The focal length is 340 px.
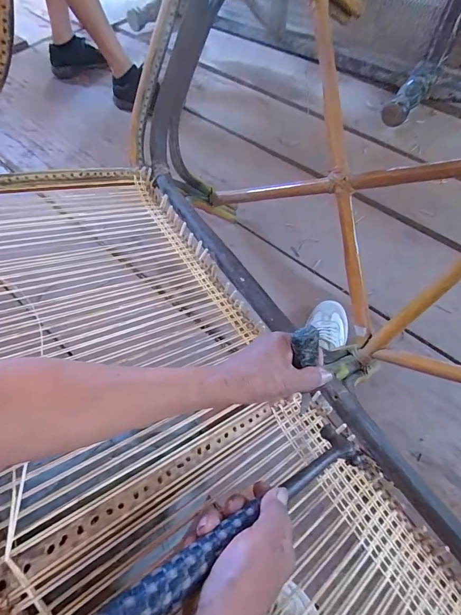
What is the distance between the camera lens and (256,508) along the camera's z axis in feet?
1.00

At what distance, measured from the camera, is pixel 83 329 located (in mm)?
426

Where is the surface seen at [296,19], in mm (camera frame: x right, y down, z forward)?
(306, -1324, 1563)

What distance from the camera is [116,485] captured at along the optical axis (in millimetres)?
329

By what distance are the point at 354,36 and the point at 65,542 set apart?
70.68 inches

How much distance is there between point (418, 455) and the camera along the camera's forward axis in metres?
0.70

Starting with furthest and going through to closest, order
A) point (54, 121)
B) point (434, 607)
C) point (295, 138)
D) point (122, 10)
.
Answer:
1. point (122, 10)
2. point (54, 121)
3. point (295, 138)
4. point (434, 607)

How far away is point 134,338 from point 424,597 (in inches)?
16.82

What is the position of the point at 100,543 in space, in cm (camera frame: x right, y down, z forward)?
(-11.3, 20.6, 29.6)

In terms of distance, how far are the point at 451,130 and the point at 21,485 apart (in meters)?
1.52

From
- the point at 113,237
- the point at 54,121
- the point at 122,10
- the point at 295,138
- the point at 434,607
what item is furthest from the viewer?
the point at 122,10

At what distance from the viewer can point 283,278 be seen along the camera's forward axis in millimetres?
933

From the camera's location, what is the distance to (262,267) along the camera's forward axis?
37.95 inches

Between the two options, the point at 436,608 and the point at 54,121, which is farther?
the point at 54,121

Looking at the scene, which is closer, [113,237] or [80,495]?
[80,495]

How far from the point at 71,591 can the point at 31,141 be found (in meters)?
1.40

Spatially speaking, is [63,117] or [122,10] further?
[122,10]

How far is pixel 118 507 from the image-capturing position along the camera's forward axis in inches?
12.48

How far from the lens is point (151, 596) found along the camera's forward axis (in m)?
0.24

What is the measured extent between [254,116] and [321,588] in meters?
1.39

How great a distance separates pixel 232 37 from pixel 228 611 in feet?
6.26

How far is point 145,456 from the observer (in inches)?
13.99

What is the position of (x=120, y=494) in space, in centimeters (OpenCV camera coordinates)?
(-10.5, 17.9, 32.5)
